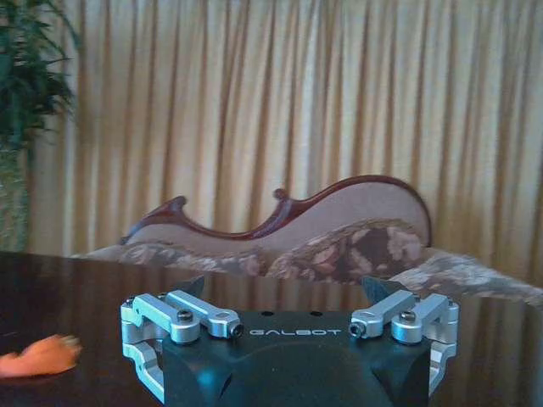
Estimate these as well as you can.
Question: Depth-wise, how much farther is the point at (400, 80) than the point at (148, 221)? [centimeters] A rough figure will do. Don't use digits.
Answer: Thirty-nine centimetres.

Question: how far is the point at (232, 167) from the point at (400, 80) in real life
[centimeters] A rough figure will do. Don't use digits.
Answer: One hundred thirty centimetres.

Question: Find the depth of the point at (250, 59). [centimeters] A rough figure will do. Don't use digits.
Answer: Two hundred thirty-two centimetres.

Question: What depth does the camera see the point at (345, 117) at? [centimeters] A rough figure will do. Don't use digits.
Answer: Two hundred twenty-eight centimetres.

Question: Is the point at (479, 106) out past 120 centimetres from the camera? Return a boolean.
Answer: True

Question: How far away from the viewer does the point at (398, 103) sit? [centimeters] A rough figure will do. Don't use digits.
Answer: Two hundred twenty-six centimetres.

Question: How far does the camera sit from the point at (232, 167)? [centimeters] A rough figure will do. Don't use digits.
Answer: Two hundred thirty-eight centimetres.

